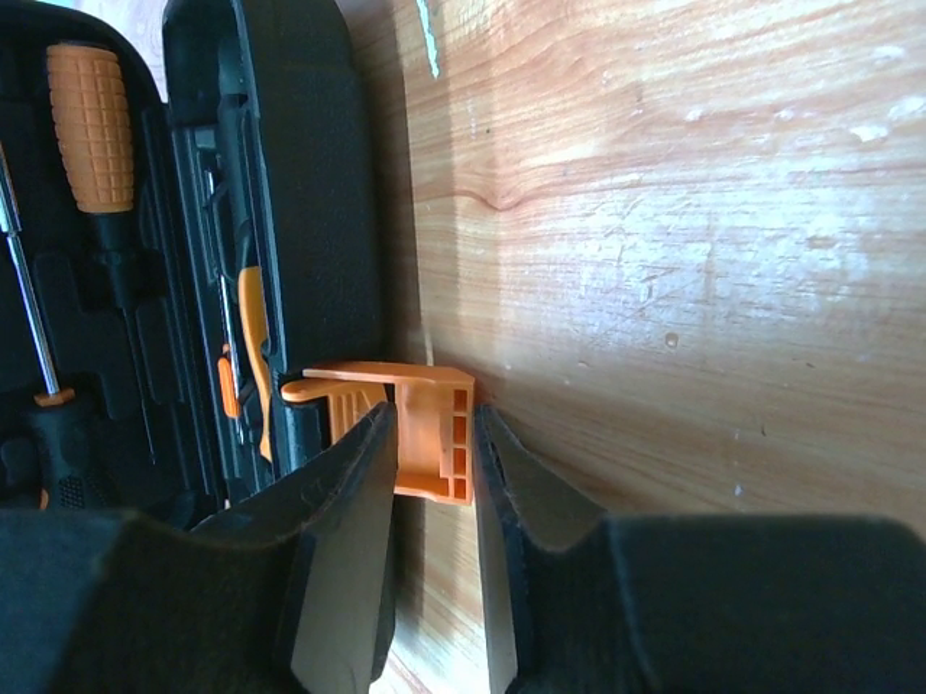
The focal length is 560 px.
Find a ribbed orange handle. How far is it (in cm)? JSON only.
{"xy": [84, 75], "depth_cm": 17.8}
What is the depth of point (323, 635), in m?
0.074
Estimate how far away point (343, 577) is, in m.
0.086
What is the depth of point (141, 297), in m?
0.206
